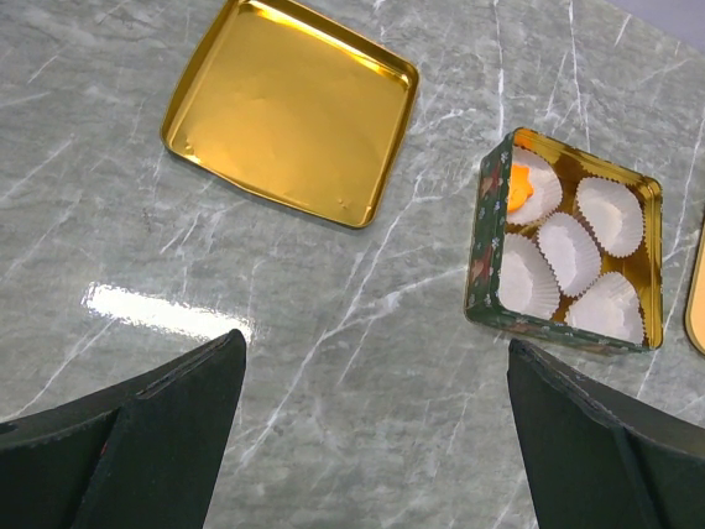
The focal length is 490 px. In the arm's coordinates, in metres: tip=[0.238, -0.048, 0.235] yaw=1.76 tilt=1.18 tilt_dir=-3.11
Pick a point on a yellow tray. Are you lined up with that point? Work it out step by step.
Yellow tray: pixel (290, 106)
Spot straight below the gripper: (275, 391)
Offset right in the image: about -0.008 m, after correcting for the viewing angle (in raw pixels, the point is right of the landing spot)
Offset up in the image: about 0.236 m
Image right, in the arm's axes = (cos(yaw), sin(yaw)) = (cos(1.76), sin(1.76)) = (-0.188, 0.982)
Image up, in the arm's axes = (-sin(yaw), cos(yaw)) = (-0.982, -0.188)
Move = offset right * image right + offset up * image up = -0.008 * (-0.188, 0.982) + 0.236 * (-0.982, -0.188) = (-0.230, -0.052) m
Goal = tip + move = (0.238, -0.048) + (-0.230, -0.052) = (0.008, -0.100) m
Length of the move = sqrt((-0.230)^2 + (-0.052)^2) = 0.236 m
Lined up (within 0.02 m)? 0.236 >= 0.02, so no
